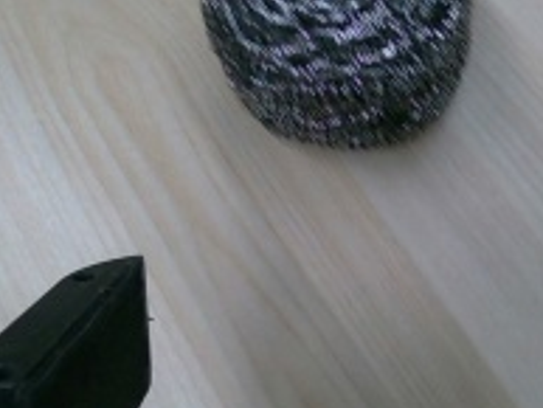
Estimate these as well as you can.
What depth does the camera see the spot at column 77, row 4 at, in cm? 17.4 cm.
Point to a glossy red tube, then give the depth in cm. No glossy red tube in this image.
